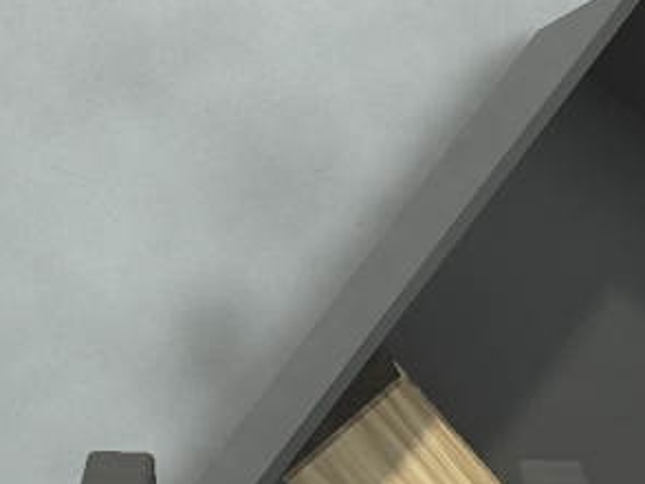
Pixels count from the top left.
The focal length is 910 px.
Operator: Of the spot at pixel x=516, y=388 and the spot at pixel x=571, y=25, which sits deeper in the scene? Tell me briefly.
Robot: The spot at pixel x=516, y=388 is further away.
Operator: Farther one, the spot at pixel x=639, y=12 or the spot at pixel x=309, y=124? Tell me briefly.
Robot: The spot at pixel x=309, y=124 sits farther back.
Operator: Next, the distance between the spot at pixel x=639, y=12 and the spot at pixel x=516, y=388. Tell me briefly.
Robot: Approximately 88 mm.
